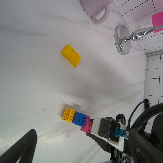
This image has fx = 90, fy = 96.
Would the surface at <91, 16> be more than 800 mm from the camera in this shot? no
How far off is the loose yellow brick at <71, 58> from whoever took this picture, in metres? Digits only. 0.275
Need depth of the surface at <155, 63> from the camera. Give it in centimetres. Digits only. 75.1
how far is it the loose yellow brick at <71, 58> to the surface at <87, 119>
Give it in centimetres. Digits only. 18.9
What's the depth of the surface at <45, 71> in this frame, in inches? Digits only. 9.5
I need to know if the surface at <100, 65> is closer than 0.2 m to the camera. no
